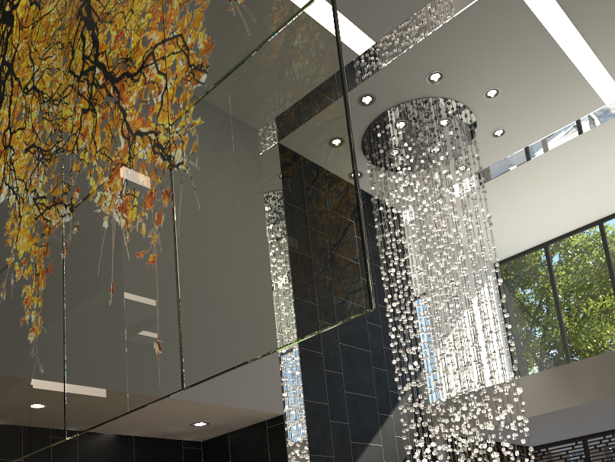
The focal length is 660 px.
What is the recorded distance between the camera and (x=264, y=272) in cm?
112

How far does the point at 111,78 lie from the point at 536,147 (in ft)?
24.2

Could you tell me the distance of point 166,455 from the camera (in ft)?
21.2

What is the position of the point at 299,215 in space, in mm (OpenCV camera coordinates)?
(-13, -22, 1104)

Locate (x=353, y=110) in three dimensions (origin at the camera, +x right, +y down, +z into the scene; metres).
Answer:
(0.49, -1.21, 7.48)

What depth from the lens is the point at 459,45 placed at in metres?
6.81

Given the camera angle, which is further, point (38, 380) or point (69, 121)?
point (69, 121)

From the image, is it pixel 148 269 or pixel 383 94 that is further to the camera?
pixel 383 94

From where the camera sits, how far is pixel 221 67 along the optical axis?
138 centimetres

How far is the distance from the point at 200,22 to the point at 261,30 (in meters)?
0.21

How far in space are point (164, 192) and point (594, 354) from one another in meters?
9.34

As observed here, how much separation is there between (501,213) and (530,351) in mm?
2246

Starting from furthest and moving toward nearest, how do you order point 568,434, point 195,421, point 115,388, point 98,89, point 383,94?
point 568,434
point 383,94
point 195,421
point 98,89
point 115,388

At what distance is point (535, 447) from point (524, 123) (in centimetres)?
474

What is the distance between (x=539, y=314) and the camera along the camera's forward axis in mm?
10222

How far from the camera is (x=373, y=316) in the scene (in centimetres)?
786

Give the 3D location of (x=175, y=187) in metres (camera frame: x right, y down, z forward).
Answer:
(-0.26, -0.08, 1.39)

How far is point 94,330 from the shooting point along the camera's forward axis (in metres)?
1.48

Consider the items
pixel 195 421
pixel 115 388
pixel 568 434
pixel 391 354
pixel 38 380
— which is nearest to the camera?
pixel 115 388

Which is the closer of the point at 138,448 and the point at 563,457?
the point at 138,448

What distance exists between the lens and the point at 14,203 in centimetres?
197

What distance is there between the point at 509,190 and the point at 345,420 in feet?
13.6

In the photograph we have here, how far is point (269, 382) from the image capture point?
20.2 feet
